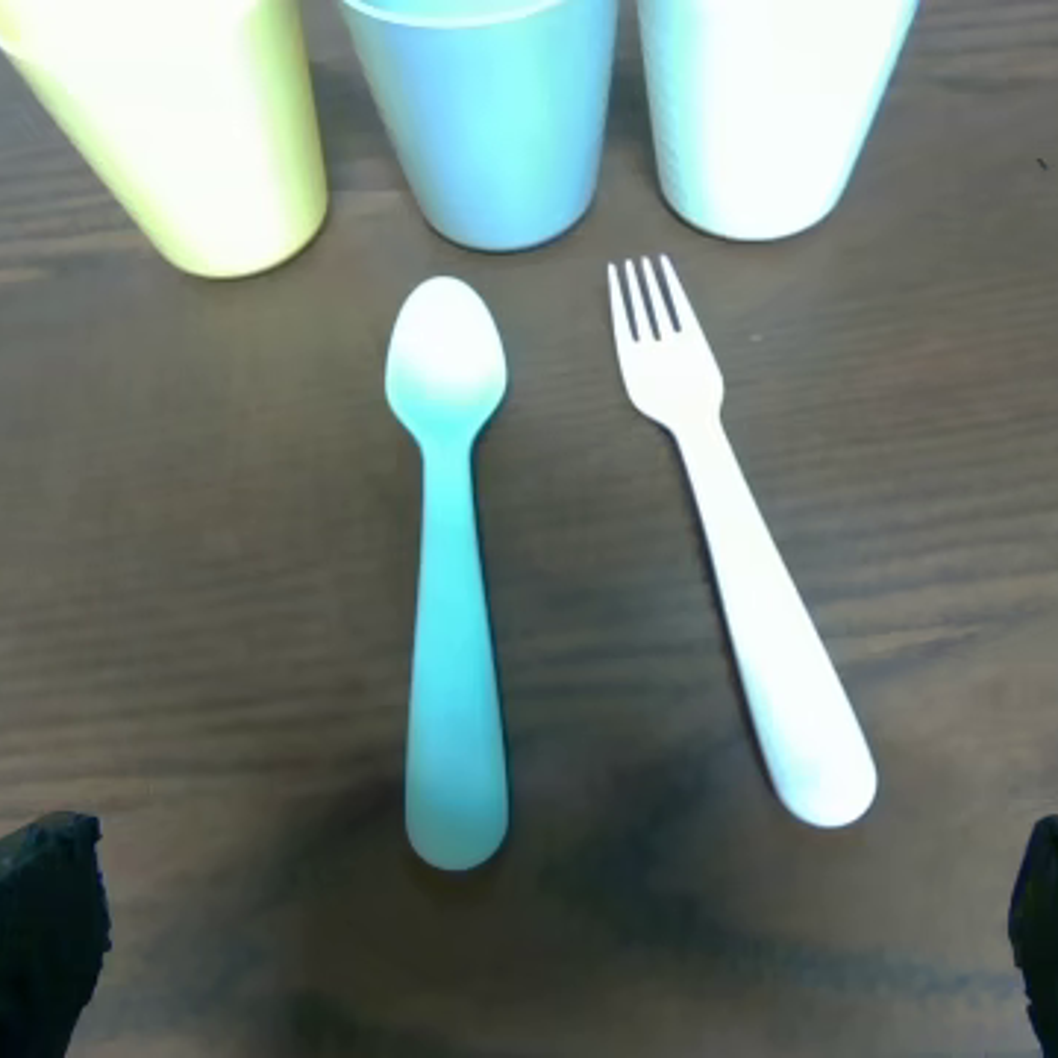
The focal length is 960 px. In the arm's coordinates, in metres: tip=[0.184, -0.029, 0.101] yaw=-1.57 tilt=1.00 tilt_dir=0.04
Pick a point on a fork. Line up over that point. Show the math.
Fork: pixel (815, 750)
Where the gripper would land: (575, 985)
Gap right in the image ≈ 0.052 m
Gap up in the image ≈ 0.045 m
Image right, in the arm's axes = (cos(yaw), sin(yaw)) = (cos(-1.57), sin(-1.57)) = (0.001, -1.000)
Image up, in the arm's axes = (-sin(yaw), cos(yaw)) = (1.000, 0.001)
Move = gap right * image right + gap up * image up = 0.052 * (0.001, -1.000) + 0.045 * (1.000, 0.001) = (0.045, -0.052) m
New position = tip + move = (0.184, -0.029) + (0.045, -0.052) = (0.229, -0.081) m
Distance to move = sqrt(0.045^2 + (-0.052)^2) = 0.069 m
Lined up before the move (within 0.02 m)? 0.069 >= 0.02, so no
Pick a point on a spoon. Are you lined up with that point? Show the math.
Spoon: pixel (442, 348)
Where the gripper would land: (575, 985)
Gap right in the image ≈ -0.035 m
Gap up in the image ≈ 0.159 m
Image right, in the arm's axes = (cos(yaw), sin(yaw)) = (cos(-1.57), sin(-1.57)) = (0.001, -1.000)
Image up, in the arm's axes = (-sin(yaw), cos(yaw)) = (1.000, 0.001)
Move = gap right * image right + gap up * image up = -0.035 * (0.001, -1.000) + 0.159 * (1.000, 0.001) = (0.159, 0.035) m
New position = tip + move = (0.184, -0.029) + (0.159, 0.035) = (0.343, 0.006) m
Distance to move = sqrt(0.159^2 + 0.035^2) = 0.163 m
Lined up (within 0.02 m)? 0.163 >= 0.02, so no
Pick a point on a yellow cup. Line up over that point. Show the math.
Yellow cup: pixel (168, 77)
Where the gripper would land: (575, 985)
Gap right in the image ≈ -0.093 m
Gap up in the image ≈ 0.189 m
Image right, in the arm's axes = (cos(yaw), sin(yaw)) = (cos(-1.57), sin(-1.57)) = (0.001, -1.000)
Image up, in the arm's axes = (-sin(yaw), cos(yaw)) = (1.000, 0.001)
Move = gap right * image right + gap up * image up = -0.093 * (0.001, -1.000) + 0.189 * (1.000, 0.001) = (0.189, 0.093) m
New position = tip + move = (0.184, -0.029) + (0.189, 0.093) = (0.373, 0.064) m
Distance to move = sqrt(0.189^2 + 0.093^2) = 0.211 m
Lined up before the move (within 0.02 m)? 0.211 >= 0.02, so no
